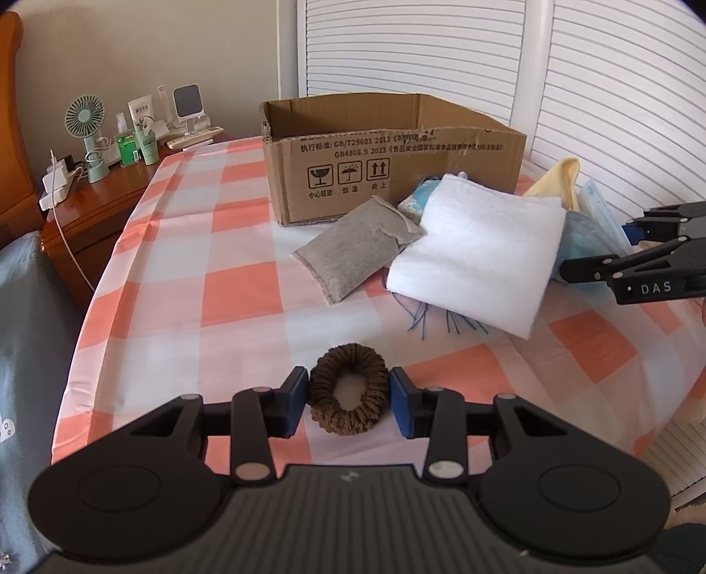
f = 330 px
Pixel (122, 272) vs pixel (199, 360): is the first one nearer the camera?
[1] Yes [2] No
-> 2
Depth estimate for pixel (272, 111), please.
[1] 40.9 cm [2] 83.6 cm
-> 1
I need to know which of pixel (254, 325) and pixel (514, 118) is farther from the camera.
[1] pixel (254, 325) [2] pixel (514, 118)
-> 2
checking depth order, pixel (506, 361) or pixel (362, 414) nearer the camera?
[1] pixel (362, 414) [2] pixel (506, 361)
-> 1
